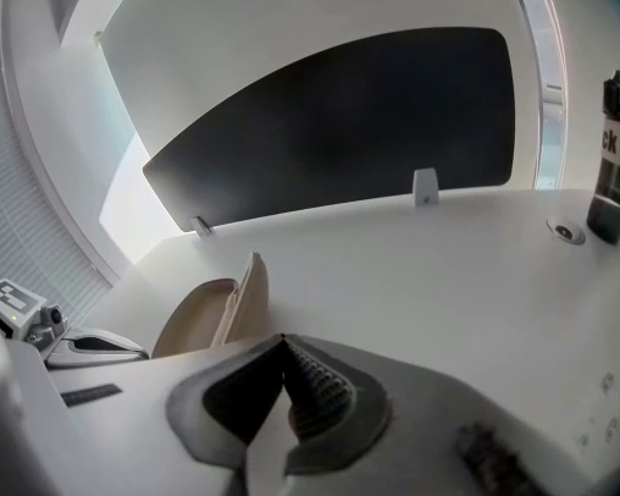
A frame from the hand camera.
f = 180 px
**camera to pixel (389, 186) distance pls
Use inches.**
About 11.0 in

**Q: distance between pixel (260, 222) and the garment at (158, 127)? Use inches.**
I don't see the garment anywhere in the frame.

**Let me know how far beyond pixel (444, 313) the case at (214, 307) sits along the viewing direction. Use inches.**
About 2.4 in

